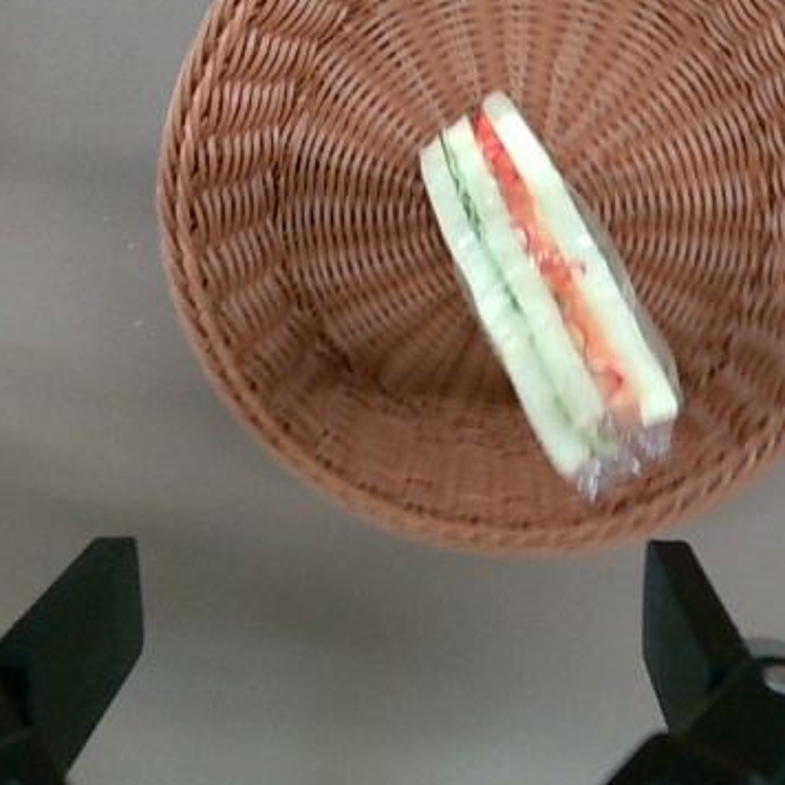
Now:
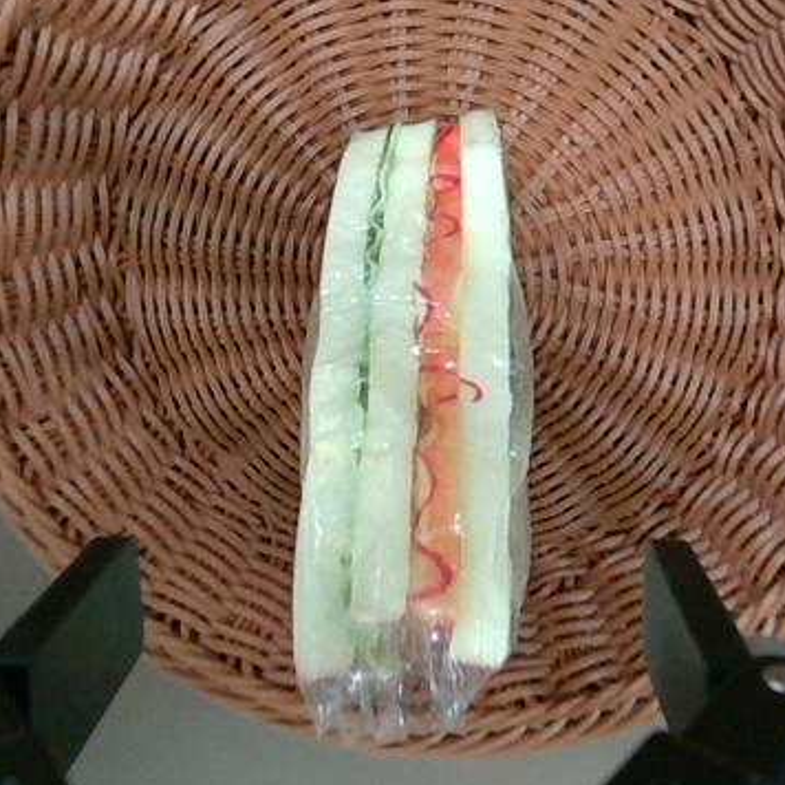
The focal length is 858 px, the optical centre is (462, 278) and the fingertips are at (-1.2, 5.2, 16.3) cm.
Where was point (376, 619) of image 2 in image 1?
[592, 421]
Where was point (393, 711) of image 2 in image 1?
[629, 466]
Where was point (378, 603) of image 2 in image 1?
[587, 412]
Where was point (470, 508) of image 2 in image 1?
[613, 335]
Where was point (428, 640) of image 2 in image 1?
[627, 418]
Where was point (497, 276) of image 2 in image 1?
[557, 191]
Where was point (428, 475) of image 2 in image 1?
[578, 330]
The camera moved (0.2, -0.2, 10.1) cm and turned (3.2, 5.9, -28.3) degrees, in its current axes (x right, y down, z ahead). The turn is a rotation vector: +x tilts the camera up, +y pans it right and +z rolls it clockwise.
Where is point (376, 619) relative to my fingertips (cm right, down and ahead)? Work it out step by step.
Same point in image 1: (592, 421)
Lens distortion: small
With the camera's turn undone = (592, 421) rotated by (-3.2, -5.9, 28.3) degrees = (412, 492)
Parallax in y = 492 - 619 = -127 px
Pixels from centre = 492 - 278 = 214 px
Depth = (focal length * move down - pixels from centre * move ahead) / parallax = (858 * (-0.2) - 214 * 10.1) / (-127) = (-171.6 - 2161.4) / (-127) = -2333 / (-127) = 18.4 cm
Right of the camera = (x - centre x) * depth / focal length = (376 - 462) * 18.4 / 858 = -1.8 cm
Down from the camera = (y - centre y) * depth / focal length = (619 - 278) * 18.4 / 858 = 7.3 cm
Offset = (right, down, depth) - fingertips = (-1.8, 7.3, 18.4) - (-1.2, 5.2, 16.3) = (-0.6, 2.1, 2.1) cm
Between the fingers? no
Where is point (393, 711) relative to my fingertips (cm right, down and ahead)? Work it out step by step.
Same point in image 1: (629, 466)
Lens distortion: small
With the camera's turn undone = (629, 466) rotated by (-3.2, -5.9, 28.3) degrees = (423, 549)
Parallax in y = 549 - 711 = -162 px
Pixels from centre = 549 - 278 = 271 px
Depth = (focal length * move down - pixels from centre * move ahead) / parallax = (858 * (-0.2) - 271 * 10.1) / (-162) = (-171.6 - 2737.1) / (-162) = -2908.7 / (-162) = 18.0 cm
Right of the camera = (x - centre x) * depth / focal length = (393 - 462) * 18.0 / 858 = -1.4 cm
Down from the camera = (y - centre y) * depth / focal length = (711 - 278) * 18.0 / 858 = 9.1 cm
Offset = (right, down, depth) - fingertips = (-1.4, 9.1, 18.0) - (-1.2, 5.2, 16.3) = (-0.2, 3.9, 1.7) cm
Between the fingers? no
